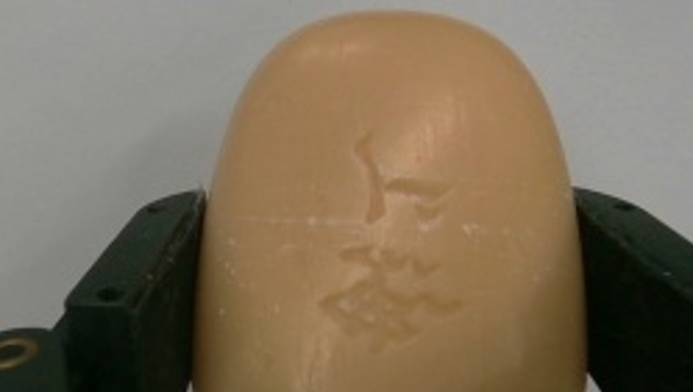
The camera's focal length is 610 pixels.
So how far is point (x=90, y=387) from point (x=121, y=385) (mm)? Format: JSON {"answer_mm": 4}
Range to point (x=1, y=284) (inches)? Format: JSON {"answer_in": 5.8}
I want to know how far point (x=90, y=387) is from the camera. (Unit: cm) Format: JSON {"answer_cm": 6.7}
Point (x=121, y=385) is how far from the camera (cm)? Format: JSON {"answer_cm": 6.7}
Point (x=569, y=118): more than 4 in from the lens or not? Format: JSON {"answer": true}
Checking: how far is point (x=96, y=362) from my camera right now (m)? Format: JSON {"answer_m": 0.067}
